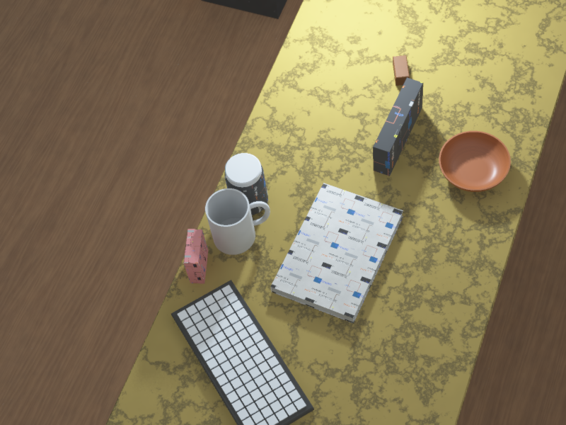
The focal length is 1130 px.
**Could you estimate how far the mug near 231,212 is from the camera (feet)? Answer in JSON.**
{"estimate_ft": 7.2}

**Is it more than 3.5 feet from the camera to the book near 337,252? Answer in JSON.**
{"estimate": true}

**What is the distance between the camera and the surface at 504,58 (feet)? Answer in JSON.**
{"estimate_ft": 7.7}

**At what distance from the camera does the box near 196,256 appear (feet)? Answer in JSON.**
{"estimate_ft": 6.8}

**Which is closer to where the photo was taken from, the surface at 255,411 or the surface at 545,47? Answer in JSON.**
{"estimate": "surface at 255,411"}

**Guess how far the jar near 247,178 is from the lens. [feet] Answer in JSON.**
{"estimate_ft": 6.9}

